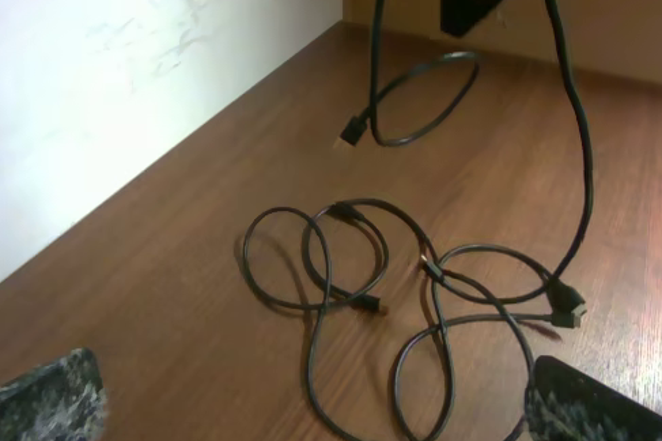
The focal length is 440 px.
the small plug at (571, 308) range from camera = 44.7 centimeters
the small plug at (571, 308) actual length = 4.6 centimeters
